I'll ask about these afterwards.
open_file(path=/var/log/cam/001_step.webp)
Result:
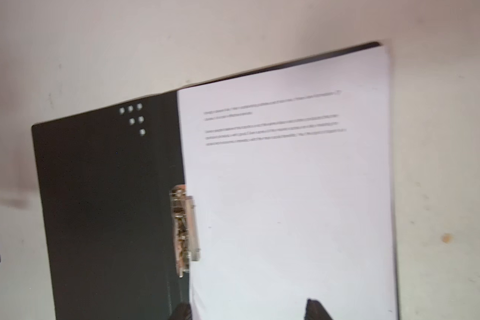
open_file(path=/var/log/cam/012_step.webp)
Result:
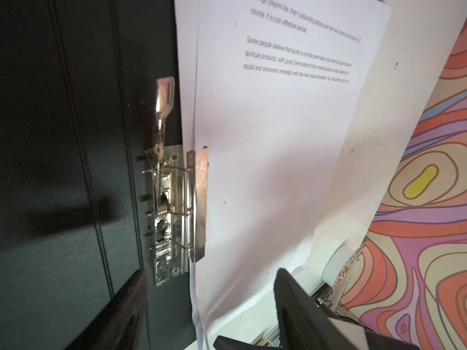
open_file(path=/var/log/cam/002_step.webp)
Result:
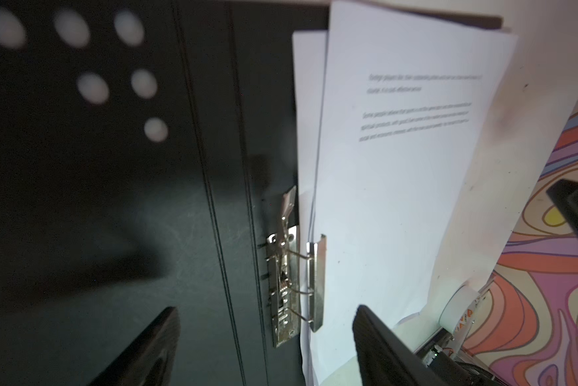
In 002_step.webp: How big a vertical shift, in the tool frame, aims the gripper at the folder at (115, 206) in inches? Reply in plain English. Target offset 1.8 inches up.
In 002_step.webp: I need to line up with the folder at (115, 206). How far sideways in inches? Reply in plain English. Roughly 2.2 inches left.
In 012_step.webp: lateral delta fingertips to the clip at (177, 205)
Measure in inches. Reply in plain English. 0.7 inches left, approximately.
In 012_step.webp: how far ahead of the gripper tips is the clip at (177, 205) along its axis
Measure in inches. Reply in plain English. Roughly 1.6 inches ahead of the tips.
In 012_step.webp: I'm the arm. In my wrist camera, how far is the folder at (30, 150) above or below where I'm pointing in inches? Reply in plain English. Move 2.3 inches up.
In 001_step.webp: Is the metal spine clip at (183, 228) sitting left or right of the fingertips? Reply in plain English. Easy: left.
